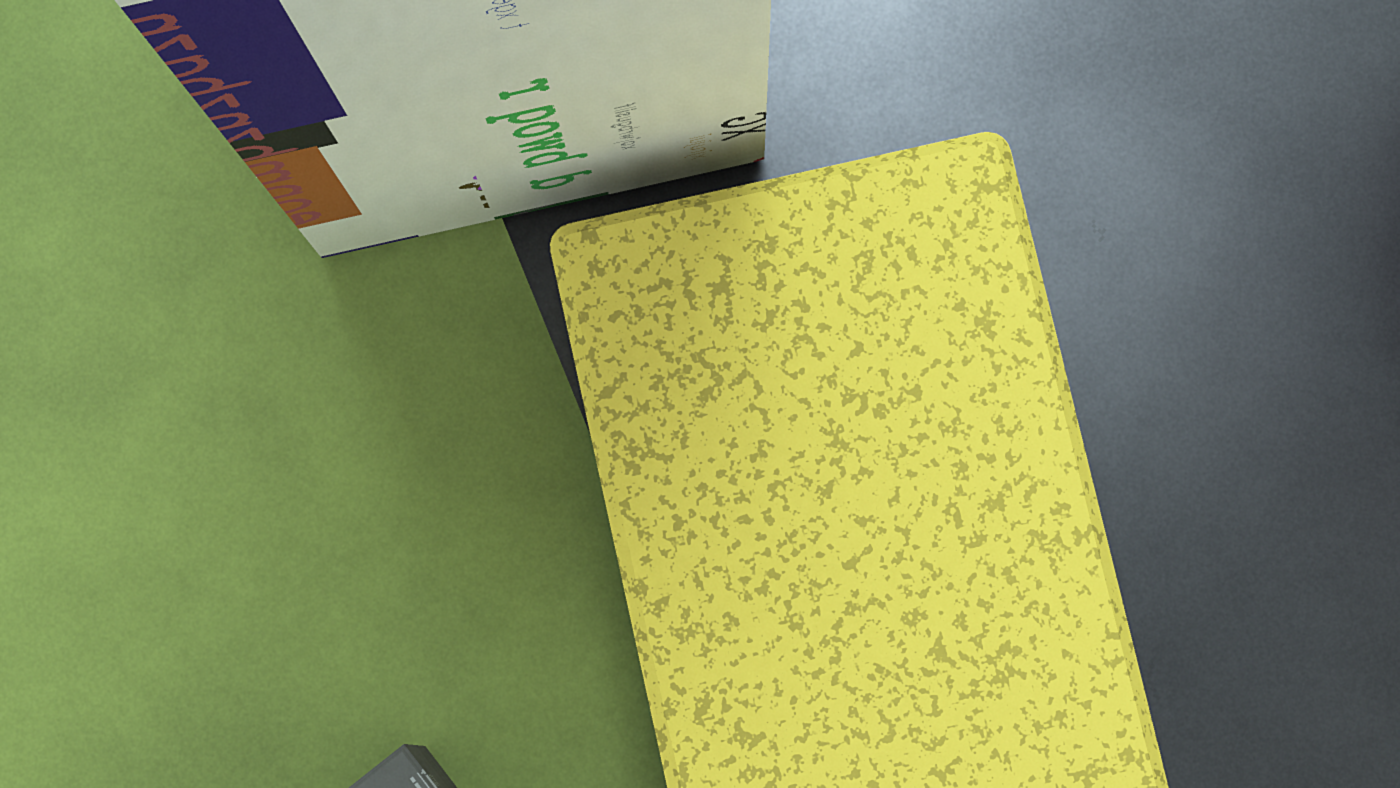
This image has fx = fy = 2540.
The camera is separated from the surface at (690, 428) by 36.8 centimeters.
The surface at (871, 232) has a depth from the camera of 37.2 centimeters.
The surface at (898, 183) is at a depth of 37.3 centimeters.
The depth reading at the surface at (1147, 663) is 38.8 centimeters.
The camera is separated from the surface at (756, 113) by 37.0 centimeters.
